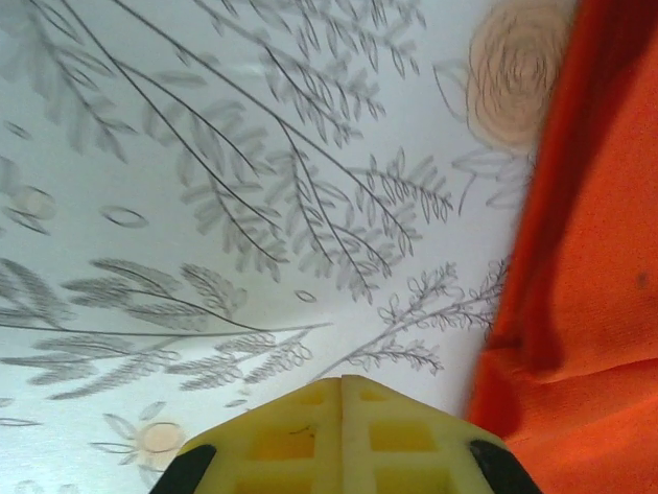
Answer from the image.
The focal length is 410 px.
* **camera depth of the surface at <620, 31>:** 10.7 cm.
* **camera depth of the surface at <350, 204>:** 10.4 cm.
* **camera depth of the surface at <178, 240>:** 9.4 cm.
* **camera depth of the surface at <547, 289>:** 12.3 cm.
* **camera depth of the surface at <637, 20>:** 10.5 cm.
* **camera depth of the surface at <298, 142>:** 9.5 cm.
